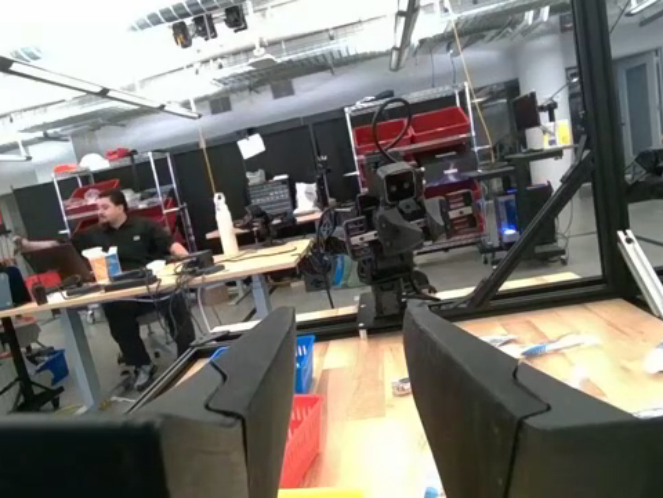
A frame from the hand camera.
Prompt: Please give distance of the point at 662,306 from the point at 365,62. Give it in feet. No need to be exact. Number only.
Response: 14

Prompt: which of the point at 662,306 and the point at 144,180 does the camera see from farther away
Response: point at 144,180

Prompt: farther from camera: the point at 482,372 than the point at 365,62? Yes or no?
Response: No

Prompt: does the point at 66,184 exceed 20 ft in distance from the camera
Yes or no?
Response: No

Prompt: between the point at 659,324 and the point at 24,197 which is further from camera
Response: point at 24,197

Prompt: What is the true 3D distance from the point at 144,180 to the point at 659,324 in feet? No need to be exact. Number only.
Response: 14

